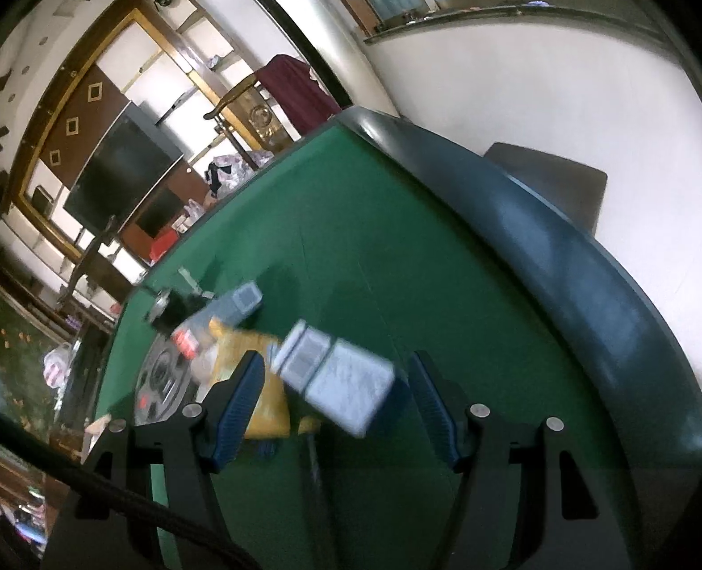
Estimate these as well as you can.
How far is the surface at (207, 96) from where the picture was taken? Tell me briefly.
It's roughly 137.3 cm from the lens.
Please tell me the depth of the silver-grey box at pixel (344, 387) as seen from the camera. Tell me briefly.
About 13.3 cm from the camera.
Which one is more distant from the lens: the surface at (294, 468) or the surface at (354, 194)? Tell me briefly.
The surface at (354, 194) lies farther out.
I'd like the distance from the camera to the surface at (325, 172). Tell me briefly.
Somewhere near 37.3 cm.
